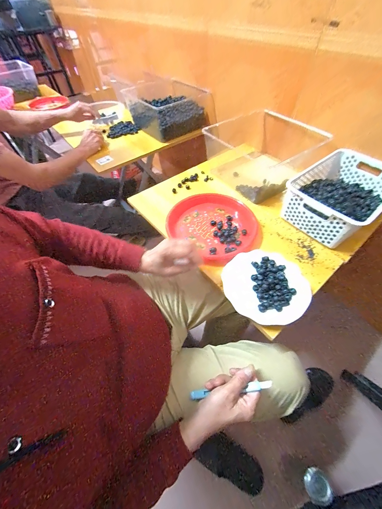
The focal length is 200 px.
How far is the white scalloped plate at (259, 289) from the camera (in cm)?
46.7
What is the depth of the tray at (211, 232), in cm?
58.7
